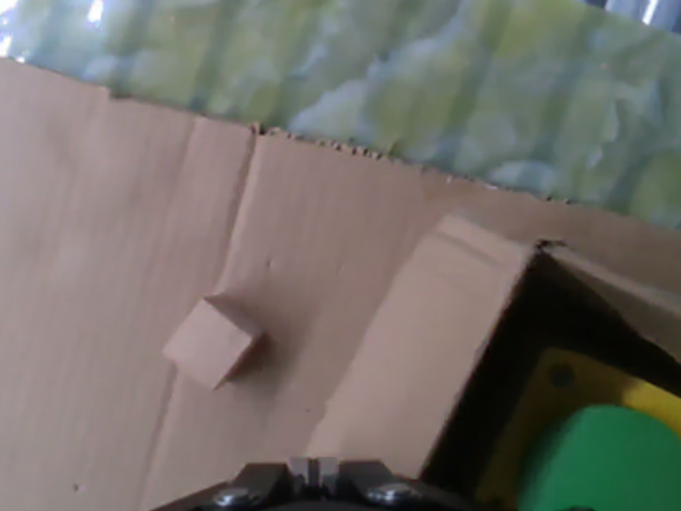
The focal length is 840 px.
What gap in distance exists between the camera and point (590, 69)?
0.38 meters

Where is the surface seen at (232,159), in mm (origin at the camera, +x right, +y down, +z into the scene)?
(-49, -44, 383)

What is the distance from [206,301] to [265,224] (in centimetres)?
4.5

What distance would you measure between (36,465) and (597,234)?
27.9 centimetres

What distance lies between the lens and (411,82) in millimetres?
382

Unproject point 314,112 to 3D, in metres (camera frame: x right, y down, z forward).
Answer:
(-0.012, -0.066, 0.386)

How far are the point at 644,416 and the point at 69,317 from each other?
9.99 inches

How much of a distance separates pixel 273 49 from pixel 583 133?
145mm

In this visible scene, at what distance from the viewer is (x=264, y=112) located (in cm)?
38.8

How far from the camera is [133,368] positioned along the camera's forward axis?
39.1cm

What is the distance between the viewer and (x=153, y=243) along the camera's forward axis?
0.39 meters

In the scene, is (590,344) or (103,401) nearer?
(590,344)

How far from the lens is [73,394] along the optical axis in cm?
39.4

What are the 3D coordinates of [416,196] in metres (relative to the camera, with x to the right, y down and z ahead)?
(0.034, -0.026, 0.377)

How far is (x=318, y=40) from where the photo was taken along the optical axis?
385 millimetres

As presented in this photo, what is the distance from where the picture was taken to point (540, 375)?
0.967 ft

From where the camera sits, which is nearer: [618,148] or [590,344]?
[590,344]

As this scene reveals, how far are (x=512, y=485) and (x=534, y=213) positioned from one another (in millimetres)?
128

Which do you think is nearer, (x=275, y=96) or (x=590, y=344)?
(x=590, y=344)

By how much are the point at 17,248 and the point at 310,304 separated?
0.14 metres

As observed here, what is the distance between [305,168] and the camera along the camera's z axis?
0.38m
